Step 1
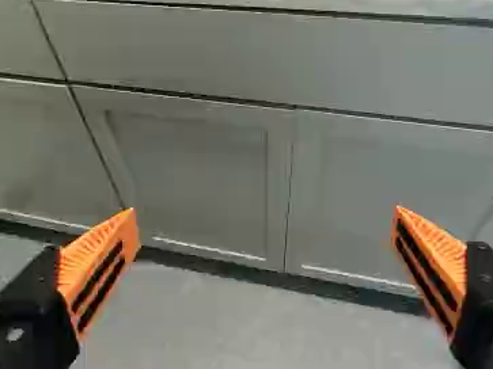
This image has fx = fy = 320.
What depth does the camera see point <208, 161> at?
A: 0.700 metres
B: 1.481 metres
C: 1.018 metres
A: 0.700 metres

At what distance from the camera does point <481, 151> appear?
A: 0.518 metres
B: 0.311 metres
A: 0.518 metres

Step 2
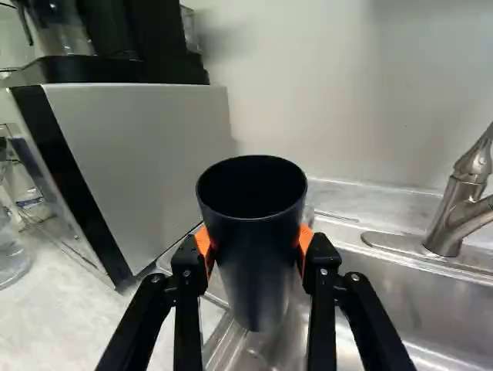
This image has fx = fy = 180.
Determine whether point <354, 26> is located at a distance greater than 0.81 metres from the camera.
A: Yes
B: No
B: No

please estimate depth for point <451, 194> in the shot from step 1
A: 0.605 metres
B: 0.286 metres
A: 0.605 metres

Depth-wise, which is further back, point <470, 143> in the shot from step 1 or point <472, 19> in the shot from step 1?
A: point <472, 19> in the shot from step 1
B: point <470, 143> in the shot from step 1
B: point <470, 143> in the shot from step 1

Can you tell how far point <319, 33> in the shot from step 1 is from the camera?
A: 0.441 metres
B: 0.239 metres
A: 0.441 metres

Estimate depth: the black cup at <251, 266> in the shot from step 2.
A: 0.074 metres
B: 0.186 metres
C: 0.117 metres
C: 0.117 metres

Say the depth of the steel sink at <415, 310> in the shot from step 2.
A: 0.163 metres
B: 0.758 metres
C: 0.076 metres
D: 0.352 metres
D: 0.352 metres

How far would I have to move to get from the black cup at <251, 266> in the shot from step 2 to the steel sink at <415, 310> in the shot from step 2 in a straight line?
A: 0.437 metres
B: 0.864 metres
A: 0.437 metres

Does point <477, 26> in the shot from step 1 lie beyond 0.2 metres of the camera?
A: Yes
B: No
A: Yes

